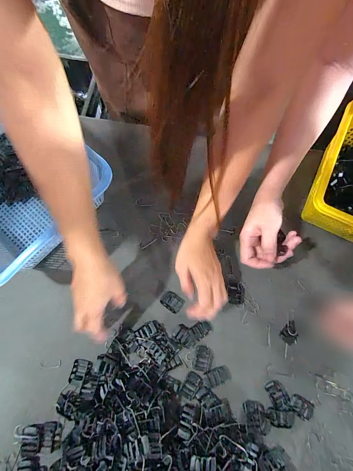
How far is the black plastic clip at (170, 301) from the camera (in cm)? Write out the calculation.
Endpoints: (162, 294), (181, 308)
Actual size ~ 4.3 cm
Apparent size = sqrt((181 - 162)**2 + (308 - 294)**2) = 24 px
Focal length ~ 220 px
Distance from the camera = focal length * actual size / apparent size = 220 * 4.3 / 24 = 39.4 cm
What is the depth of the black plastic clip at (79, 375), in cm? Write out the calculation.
Endpoints: (85, 359), (76, 388)
Actual size ~ 5.1 cm
Apparent size = sqrt((85 - 76)**2 + (388 - 359)**2) = 30 px
Distance from the camera = focal length * actual size / apparent size = 220 * 5.1 / 30 = 37.4 cm
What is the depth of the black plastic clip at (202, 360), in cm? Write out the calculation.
Endpoints: (203, 345), (203, 372)
Actual size ~ 4.7 cm
Apparent size = 372 - 345 = 27 px
Distance from the camera = focal length * actual size / apparent size = 220 * 4.7 / 27 = 38.3 cm
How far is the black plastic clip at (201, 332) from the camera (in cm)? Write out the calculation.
Endpoints: (193, 335), (210, 322)
Actual size ~ 3.7 cm
Apparent size = sqrt((210 - 193)**2 + (335 - 322)**2) = 21 px
Distance from the camera = focal length * actual size / apparent size = 220 * 3.7 / 21 = 38.8 cm
